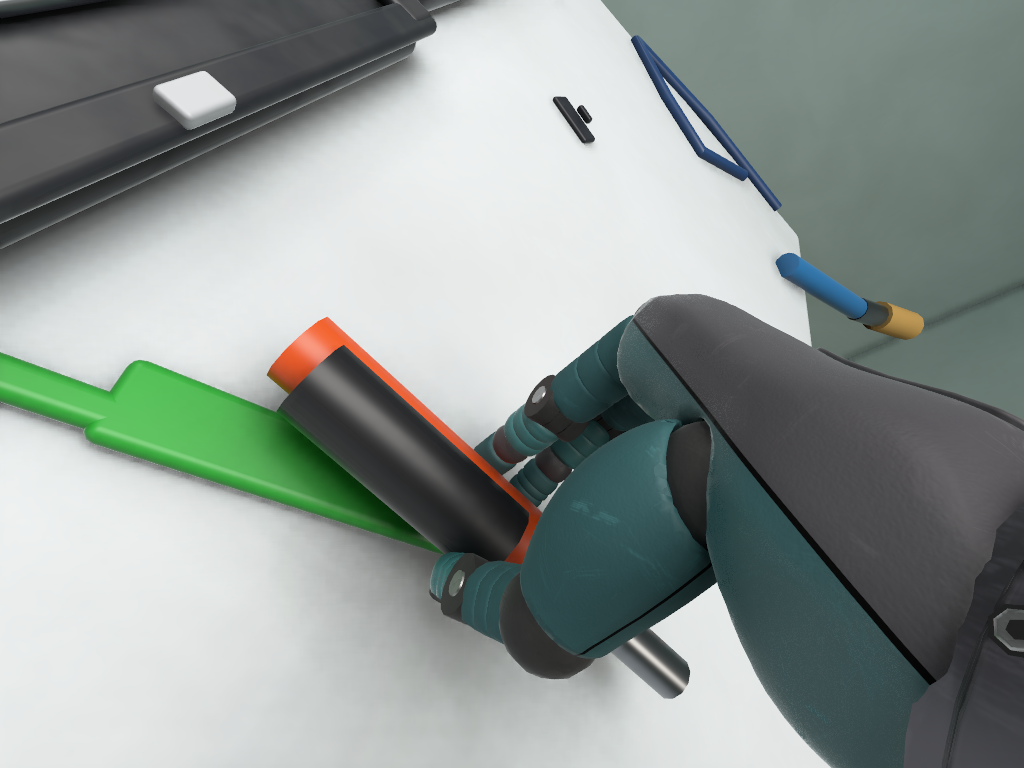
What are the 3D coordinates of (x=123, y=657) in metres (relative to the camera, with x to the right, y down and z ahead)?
(-0.097, 0.068, 0.125)

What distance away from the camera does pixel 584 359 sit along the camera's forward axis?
143mm

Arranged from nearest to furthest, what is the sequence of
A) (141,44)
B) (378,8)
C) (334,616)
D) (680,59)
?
(334,616), (141,44), (378,8), (680,59)

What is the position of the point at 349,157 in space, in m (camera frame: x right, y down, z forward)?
(-0.080, -0.111, 0.247)

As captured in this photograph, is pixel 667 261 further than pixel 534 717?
Yes

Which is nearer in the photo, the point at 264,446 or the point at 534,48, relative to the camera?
the point at 264,446

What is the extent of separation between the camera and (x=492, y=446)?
172 mm

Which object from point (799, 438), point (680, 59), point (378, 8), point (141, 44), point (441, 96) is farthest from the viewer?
point (680, 59)

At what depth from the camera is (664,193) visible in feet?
1.594

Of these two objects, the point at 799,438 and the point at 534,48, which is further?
the point at 534,48

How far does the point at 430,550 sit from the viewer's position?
182 millimetres

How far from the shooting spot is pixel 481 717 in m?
0.172

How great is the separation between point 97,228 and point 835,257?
6.801 ft

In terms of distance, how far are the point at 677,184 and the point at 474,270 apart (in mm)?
348

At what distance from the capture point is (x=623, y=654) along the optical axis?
7.01 inches

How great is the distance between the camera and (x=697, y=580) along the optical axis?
0.080 meters

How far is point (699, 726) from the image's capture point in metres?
0.230

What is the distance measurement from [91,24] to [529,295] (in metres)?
0.206

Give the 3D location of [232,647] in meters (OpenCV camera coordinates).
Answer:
(-0.077, 0.073, 0.139)

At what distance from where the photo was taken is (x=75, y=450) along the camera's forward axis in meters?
0.136

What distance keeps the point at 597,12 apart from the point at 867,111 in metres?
1.313

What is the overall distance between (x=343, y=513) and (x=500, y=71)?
1.180 feet

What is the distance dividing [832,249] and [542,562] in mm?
2049
